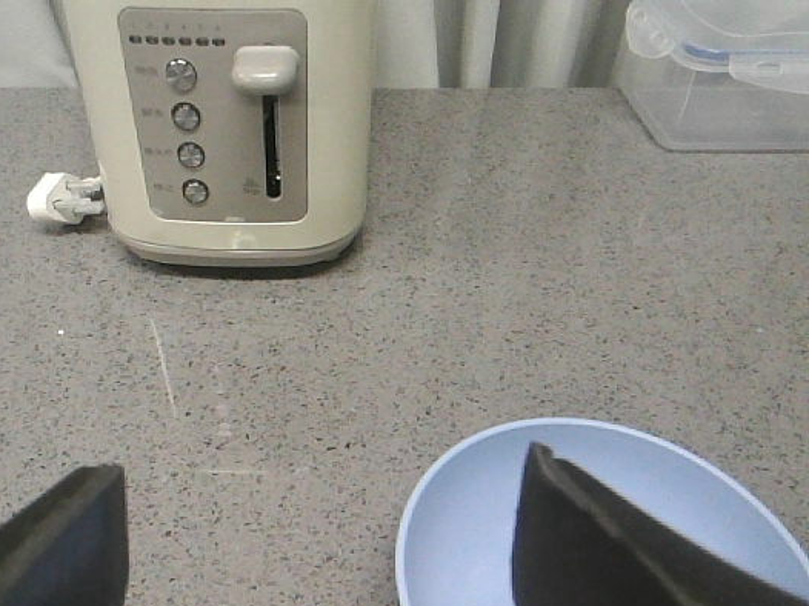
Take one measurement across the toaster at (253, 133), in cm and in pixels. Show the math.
Actual span ~ 14.0 cm
Edges: (91, 133), (368, 133)
Span in pixels = 368 - 91 = 277 px
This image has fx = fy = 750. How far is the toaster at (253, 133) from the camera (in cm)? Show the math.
Depth = focal length * actual span / span in pixels = 750 * 14.0 / 277 = 37.9 cm
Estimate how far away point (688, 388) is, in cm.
37.5
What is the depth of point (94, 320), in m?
0.410
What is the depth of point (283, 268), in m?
0.445
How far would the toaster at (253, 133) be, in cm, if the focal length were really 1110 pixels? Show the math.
Depth = focal length * actual span / span in pixels = 1110 * 14.0 / 277 = 56.1 cm
